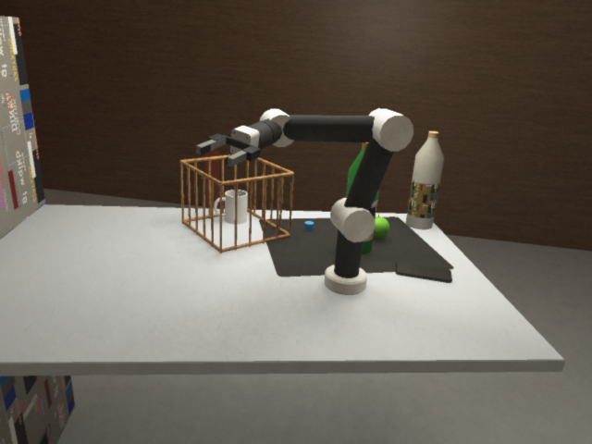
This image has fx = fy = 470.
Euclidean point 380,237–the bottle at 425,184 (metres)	0.23
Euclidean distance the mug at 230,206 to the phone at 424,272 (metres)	0.62
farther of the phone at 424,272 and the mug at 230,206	mug
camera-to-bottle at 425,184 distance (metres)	1.48
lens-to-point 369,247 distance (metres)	1.34
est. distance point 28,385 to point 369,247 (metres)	1.15
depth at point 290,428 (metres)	1.83
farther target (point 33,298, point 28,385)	point 28,385
